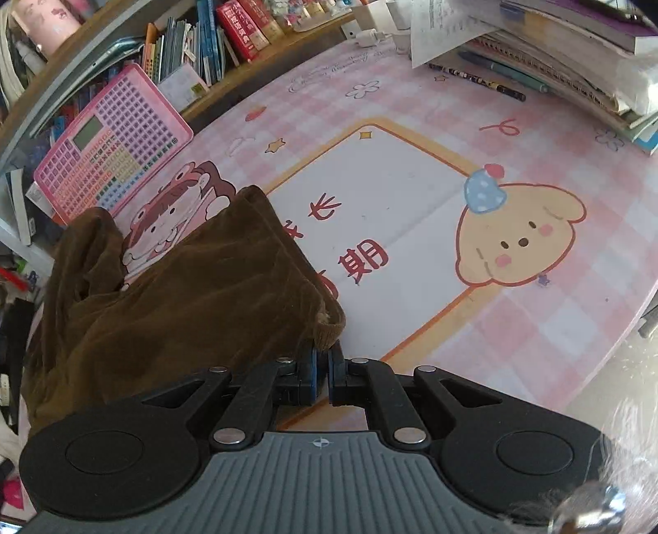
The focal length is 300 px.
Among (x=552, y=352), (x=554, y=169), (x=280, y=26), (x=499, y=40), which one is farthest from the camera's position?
(x=280, y=26)

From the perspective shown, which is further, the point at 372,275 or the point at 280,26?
the point at 280,26

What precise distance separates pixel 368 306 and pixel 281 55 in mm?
538

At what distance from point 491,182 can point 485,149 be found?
3.7cm

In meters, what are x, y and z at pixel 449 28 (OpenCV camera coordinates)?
(0.144, -0.269, 0.233)

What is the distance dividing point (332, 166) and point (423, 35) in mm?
220

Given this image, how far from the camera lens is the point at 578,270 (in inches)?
4.99

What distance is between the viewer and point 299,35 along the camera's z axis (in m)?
0.485

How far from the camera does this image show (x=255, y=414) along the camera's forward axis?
0.209 feet

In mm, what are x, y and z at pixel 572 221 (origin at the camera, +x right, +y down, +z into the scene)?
(158, -33, 141)

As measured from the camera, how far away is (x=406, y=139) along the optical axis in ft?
0.784

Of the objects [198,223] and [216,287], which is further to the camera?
[198,223]

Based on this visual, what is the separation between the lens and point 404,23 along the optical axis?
308 millimetres

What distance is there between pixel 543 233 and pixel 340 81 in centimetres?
33.3

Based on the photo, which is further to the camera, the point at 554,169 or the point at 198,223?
the point at 198,223

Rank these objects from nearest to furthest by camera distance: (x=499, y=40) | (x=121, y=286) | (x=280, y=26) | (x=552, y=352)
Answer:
(x=552, y=352)
(x=499, y=40)
(x=121, y=286)
(x=280, y=26)

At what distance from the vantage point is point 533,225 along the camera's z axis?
0.502ft

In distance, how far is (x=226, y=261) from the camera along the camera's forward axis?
205mm

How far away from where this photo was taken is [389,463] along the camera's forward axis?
1.88 inches

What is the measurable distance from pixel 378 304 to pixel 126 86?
0.585 m

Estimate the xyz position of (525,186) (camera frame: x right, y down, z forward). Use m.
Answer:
(0.140, -0.059, 0.167)

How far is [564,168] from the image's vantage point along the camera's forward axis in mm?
158

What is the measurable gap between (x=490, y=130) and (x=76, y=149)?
25.84 inches
